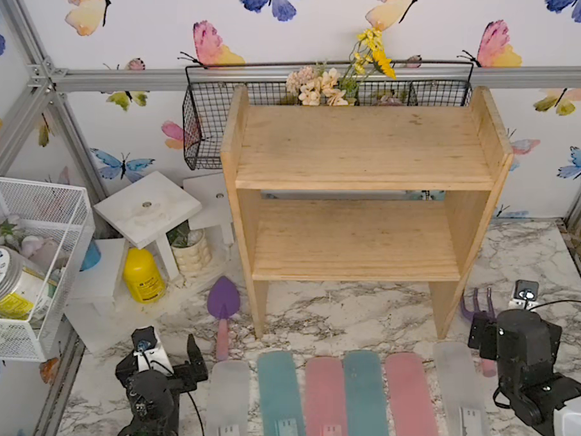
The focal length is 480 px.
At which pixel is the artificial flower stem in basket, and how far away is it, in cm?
(25, 244), 76.6 cm
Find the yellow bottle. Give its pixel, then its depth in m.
(143, 276), 0.994 m
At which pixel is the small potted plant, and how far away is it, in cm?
(190, 247), 106.5 cm
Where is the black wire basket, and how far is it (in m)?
(203, 110), 0.987 m
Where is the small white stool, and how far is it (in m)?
(145, 211), 0.942 m
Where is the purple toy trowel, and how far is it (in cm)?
(223, 297), 109.4 cm
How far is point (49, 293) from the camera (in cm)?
69.1
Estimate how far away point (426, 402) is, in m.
0.934
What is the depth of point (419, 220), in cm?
96.5
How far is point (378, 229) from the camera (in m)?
0.934
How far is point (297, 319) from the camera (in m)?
1.054
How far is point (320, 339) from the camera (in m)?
1.024
